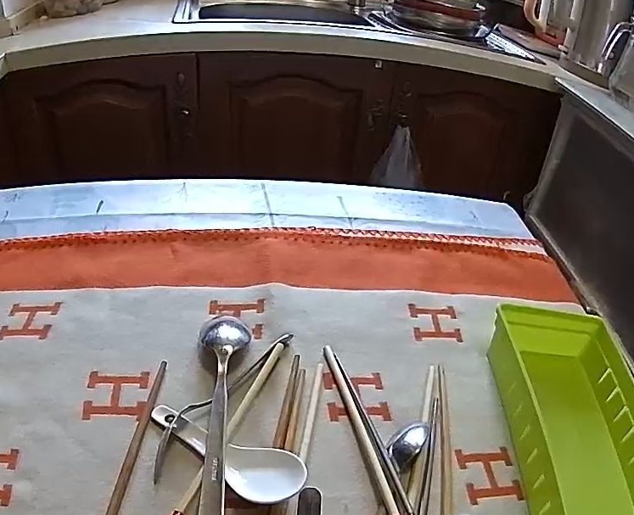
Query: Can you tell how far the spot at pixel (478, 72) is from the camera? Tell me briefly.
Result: From the lens, the spot at pixel (478, 72) is about 97.4 cm away.
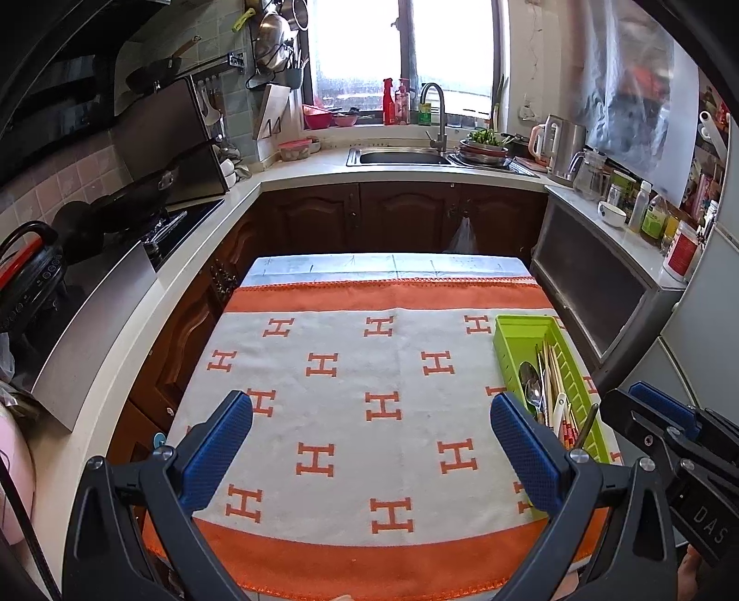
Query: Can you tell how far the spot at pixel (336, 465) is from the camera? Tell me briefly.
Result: From the lens, the spot at pixel (336, 465) is about 30.7 cm away.
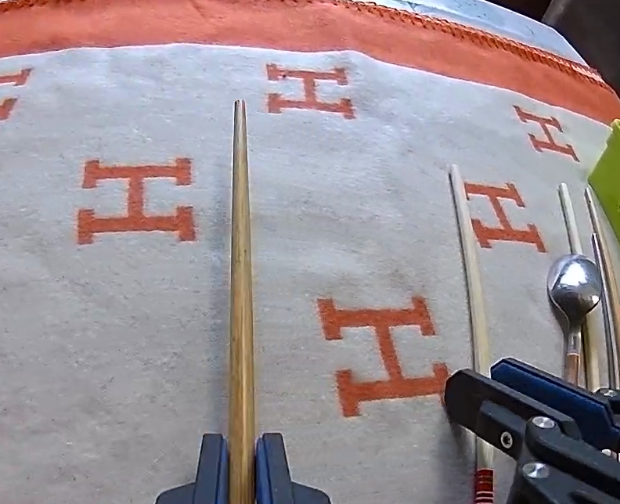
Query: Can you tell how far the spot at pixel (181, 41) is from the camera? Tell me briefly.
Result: From the lens, the spot at pixel (181, 41) is about 25.7 cm away.
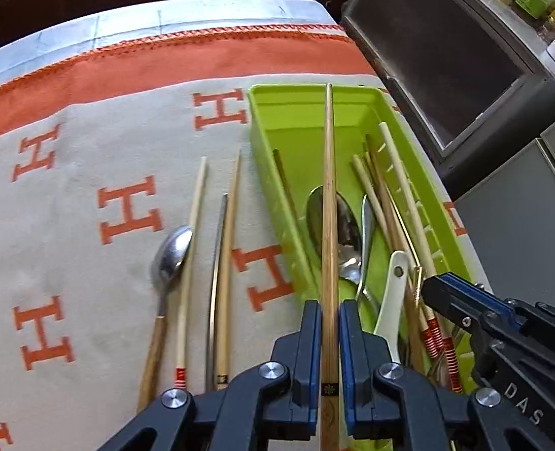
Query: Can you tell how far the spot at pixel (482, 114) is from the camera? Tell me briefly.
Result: From the lens, the spot at pixel (482, 114) is about 49.2 cm away.
